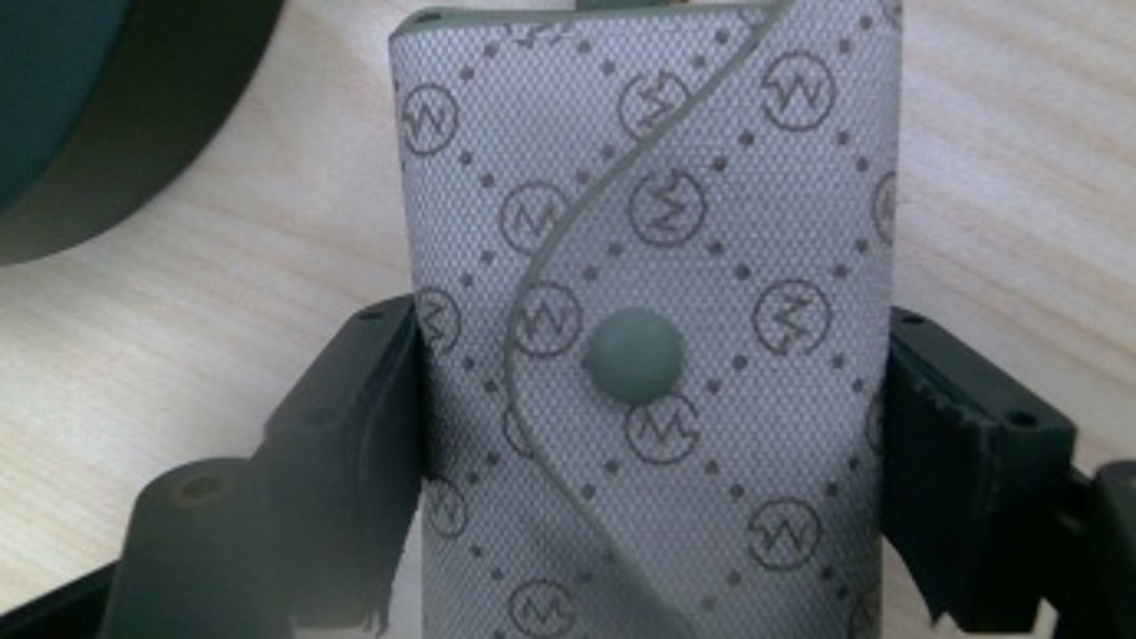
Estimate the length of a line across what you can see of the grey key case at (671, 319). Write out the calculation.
Real span ≈ 5.3 cm
Endpoints: (419, 319), (887, 319)
Span in pixels = 887 - 419 = 468 px
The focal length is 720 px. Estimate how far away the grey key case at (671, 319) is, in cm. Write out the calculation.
Depth = focal length × real span / span in pixels = 720 × 5.3 / 468 = 8.2 cm
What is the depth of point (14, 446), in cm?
13.7
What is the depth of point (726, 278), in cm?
7.6
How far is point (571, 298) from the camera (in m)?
0.078
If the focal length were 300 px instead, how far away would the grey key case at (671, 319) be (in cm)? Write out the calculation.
Depth = focal length × real span / span in pixels = 300 × 5.3 / 468 = 3.4 cm
